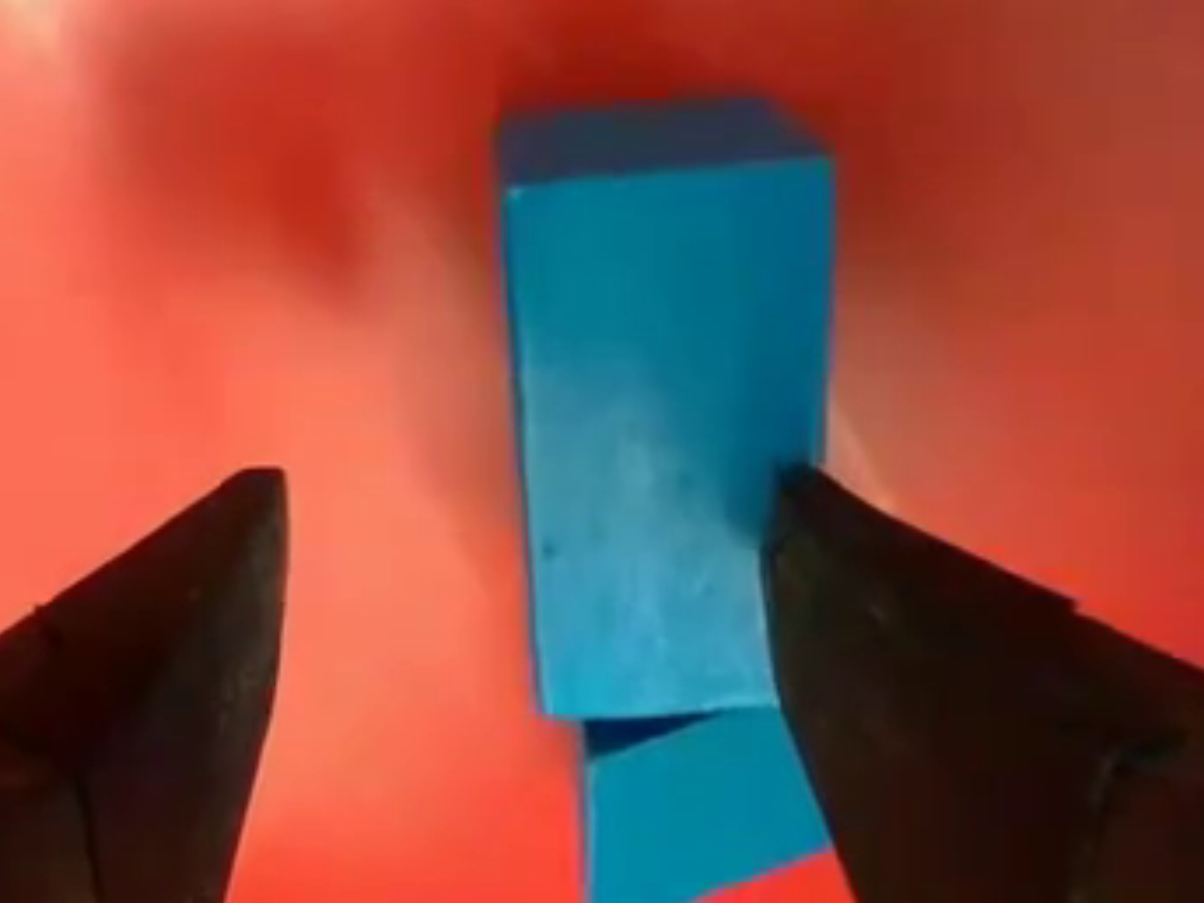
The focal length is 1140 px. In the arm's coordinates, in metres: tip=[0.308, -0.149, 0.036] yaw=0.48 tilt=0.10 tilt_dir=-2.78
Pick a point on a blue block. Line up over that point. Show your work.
Blue block: pixel (663, 390)
Spot straight below the gripper: (545, 511)
Gap right in the picture ≈ 0.010 m
Gap up in the picture ≈ 0.013 m
Picture right, in the arm's axes = (cos(yaw), sin(yaw)) = (cos(0.48), sin(0.48)) = (0.887, 0.462)
Picture up, in the arm's axes = (-sin(yaw), cos(yaw)) = (-0.462, 0.887)
Move = gap right × picture right + gap up × picture up = 0.010 × (0.887, 0.462) + 0.013 × (-0.462, 0.887) = (0.003, 0.016) m
New position = tip + move = (0.308, -0.149) + (0.003, 0.016) = (0.311, -0.133) m
Length of the move = √(0.003² + 0.016²) = 0.016 m
Already lined up (within 0.02 m)? 0.016 < 0.02, so yes
